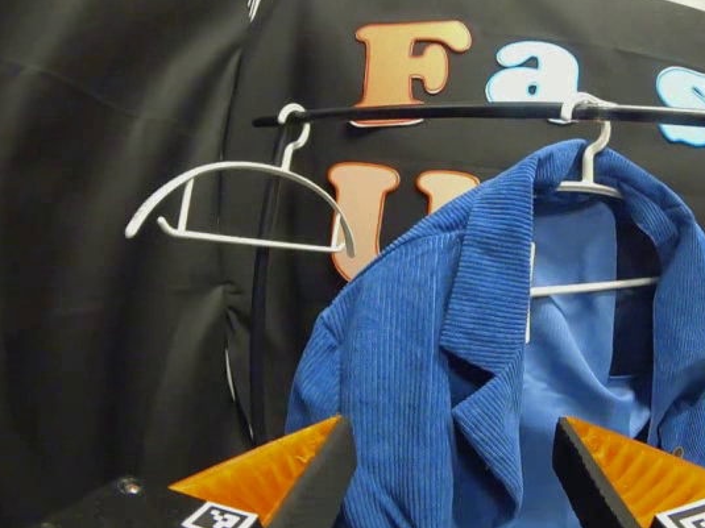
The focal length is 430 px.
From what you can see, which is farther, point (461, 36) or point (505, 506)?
point (461, 36)

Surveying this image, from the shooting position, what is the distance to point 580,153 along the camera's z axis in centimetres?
30.6

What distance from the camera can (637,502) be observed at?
74 millimetres

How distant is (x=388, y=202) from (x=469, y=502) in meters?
0.690

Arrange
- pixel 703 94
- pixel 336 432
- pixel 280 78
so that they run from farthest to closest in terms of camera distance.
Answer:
pixel 280 78
pixel 703 94
pixel 336 432

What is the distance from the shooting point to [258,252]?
1.642ft

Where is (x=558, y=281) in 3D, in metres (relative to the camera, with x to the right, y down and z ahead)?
(0.172, 0.020, 0.326)

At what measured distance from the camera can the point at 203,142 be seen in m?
0.900

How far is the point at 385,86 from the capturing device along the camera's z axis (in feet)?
2.901

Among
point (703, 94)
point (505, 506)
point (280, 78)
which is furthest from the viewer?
point (280, 78)

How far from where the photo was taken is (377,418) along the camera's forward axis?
9.71 inches

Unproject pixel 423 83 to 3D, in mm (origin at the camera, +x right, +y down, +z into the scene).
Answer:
(144, -461, 860)

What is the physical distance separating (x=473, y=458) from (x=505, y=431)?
0.109ft

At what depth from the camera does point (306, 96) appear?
0.953 meters

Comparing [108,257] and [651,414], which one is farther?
[108,257]

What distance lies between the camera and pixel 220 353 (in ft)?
3.128

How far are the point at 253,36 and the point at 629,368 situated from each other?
1.211 meters

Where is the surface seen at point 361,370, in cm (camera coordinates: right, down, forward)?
(0.3, 7.5, 25.5)

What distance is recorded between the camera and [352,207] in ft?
2.890

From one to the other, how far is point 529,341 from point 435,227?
0.142 m

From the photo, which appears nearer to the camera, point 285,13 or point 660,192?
point 660,192

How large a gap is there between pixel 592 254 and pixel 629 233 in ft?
0.142

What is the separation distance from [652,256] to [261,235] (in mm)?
424
